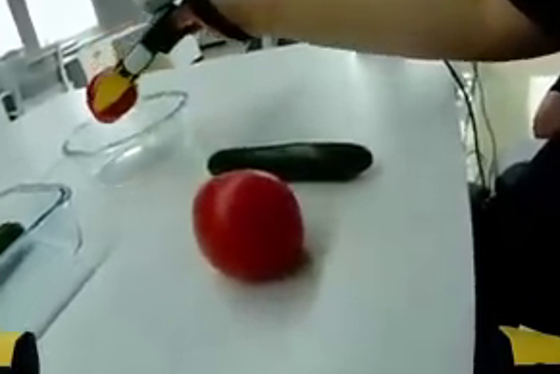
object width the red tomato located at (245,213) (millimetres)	68
